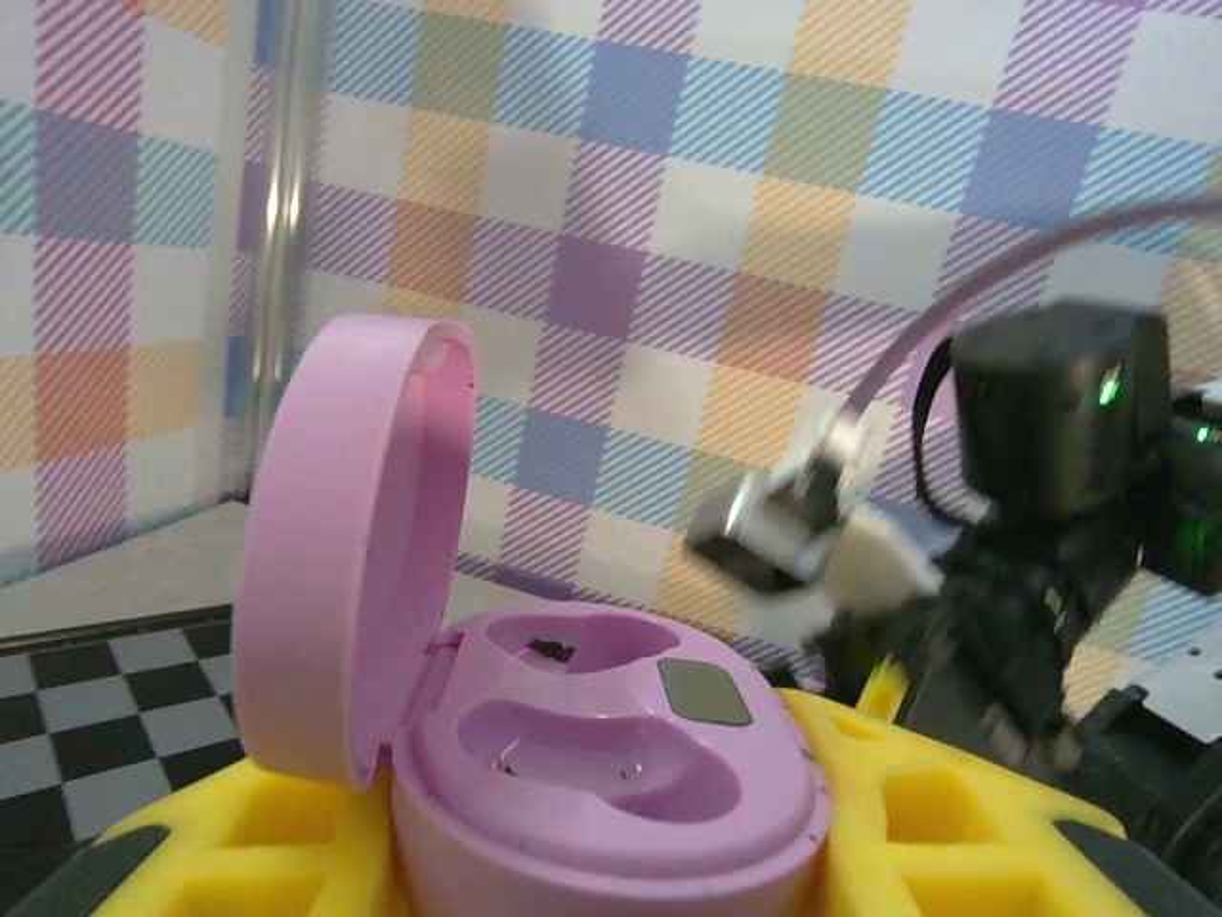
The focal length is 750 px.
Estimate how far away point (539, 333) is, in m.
0.760
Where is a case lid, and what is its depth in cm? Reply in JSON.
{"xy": [358, 497], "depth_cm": 5.2}
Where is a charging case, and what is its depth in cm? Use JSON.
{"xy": [592, 759], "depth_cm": 7.0}
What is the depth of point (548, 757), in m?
0.070
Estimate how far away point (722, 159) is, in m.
0.688
